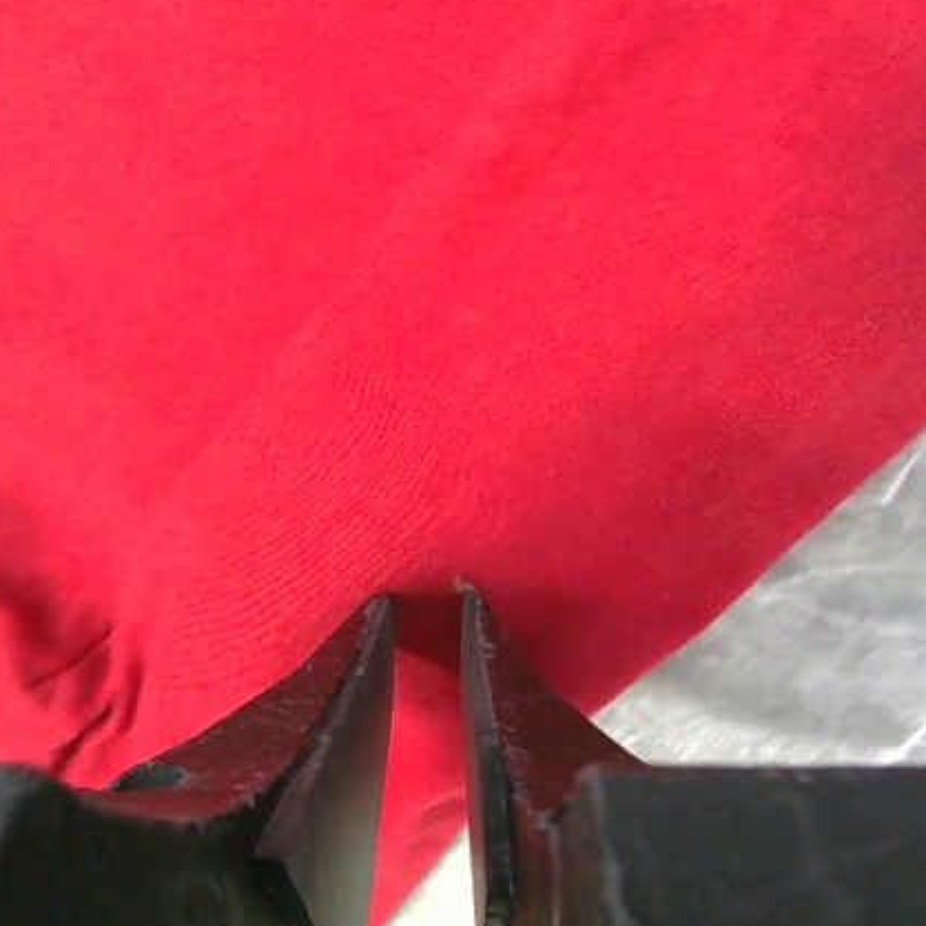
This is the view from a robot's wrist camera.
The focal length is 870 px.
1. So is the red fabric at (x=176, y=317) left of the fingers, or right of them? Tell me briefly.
Left, that's it.
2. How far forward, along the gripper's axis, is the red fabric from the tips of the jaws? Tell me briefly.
I'd say 4.9 cm.
